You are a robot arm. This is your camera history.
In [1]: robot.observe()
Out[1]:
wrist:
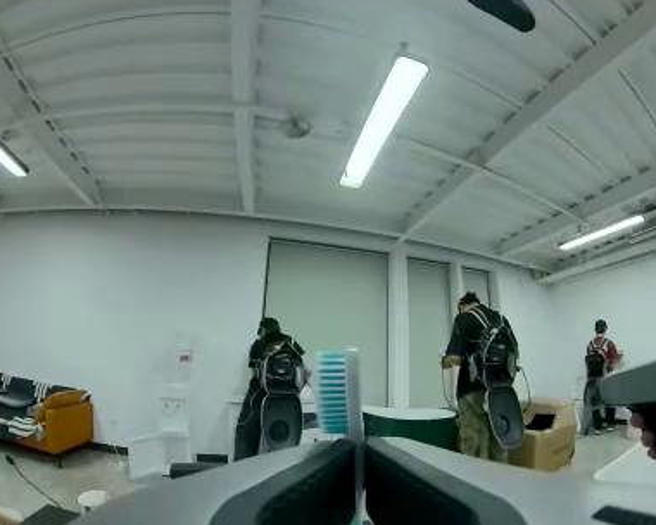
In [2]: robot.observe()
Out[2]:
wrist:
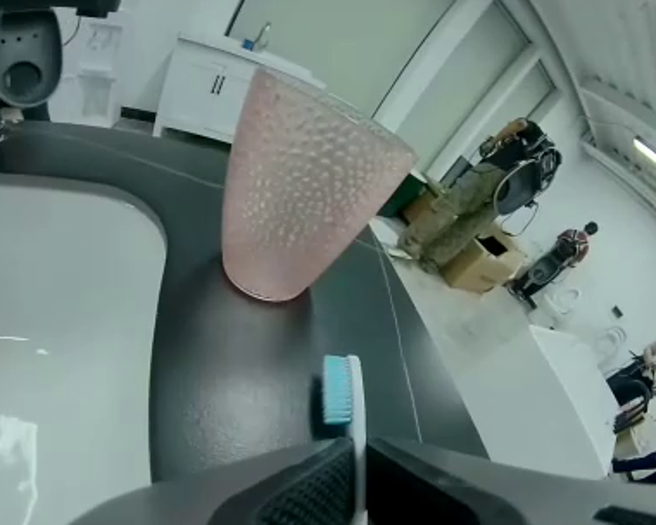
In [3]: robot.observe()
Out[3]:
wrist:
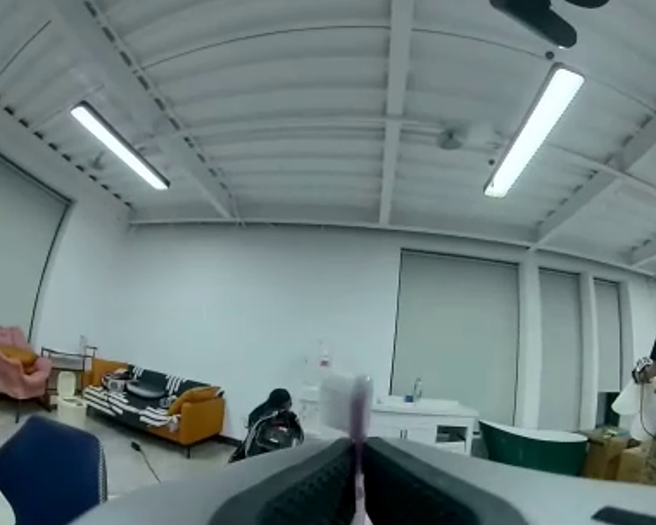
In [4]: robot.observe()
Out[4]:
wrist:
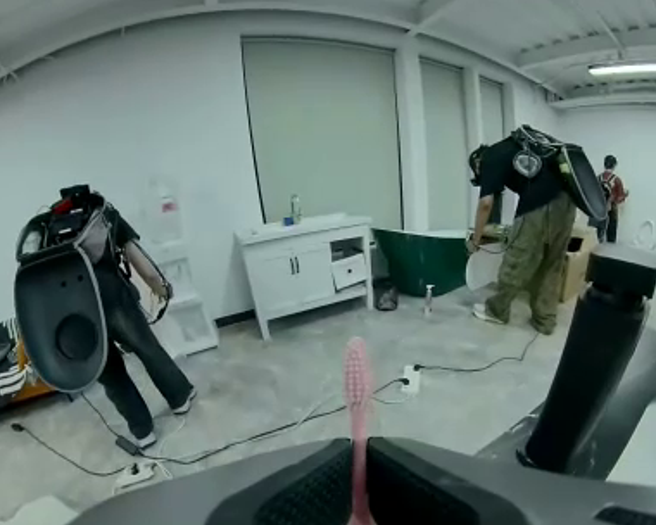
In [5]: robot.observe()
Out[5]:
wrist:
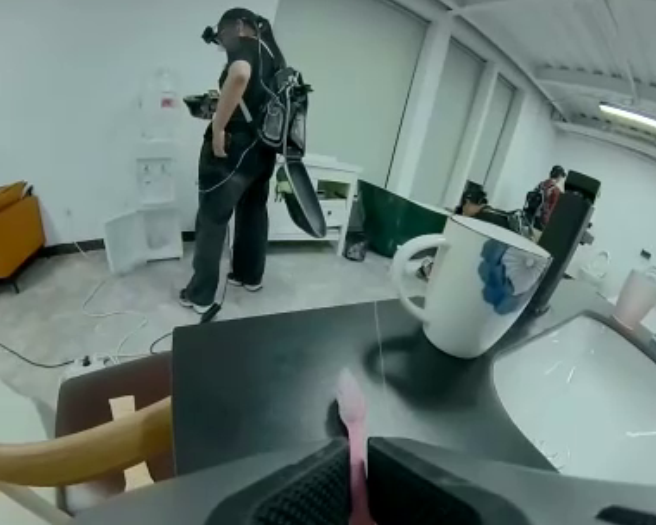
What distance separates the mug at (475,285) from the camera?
0.5 ft

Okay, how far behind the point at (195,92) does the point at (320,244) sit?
2.6 ft

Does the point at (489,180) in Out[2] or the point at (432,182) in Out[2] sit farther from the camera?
The point at (432,182) in Out[2]

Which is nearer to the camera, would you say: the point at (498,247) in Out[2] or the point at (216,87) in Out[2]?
The point at (216,87) in Out[2]

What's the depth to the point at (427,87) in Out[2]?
7.9 ft

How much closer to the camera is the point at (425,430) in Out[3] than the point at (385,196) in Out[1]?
3.3 ft

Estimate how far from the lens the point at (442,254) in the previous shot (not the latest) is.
7.4 ft

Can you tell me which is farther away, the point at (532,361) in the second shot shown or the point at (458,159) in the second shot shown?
The point at (458,159) in the second shot shown

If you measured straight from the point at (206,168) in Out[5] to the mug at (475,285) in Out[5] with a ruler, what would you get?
4.3 ft

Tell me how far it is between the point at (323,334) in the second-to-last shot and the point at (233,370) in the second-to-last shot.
2.3 ft

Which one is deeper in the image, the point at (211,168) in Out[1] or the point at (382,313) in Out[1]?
The point at (382,313) in Out[1]

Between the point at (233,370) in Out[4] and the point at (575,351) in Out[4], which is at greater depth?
The point at (233,370) in Out[4]

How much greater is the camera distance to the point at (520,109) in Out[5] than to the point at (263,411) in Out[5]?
9.8 ft

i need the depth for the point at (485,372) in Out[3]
8.1 ft

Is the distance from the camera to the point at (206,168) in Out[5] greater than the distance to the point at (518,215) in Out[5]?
No

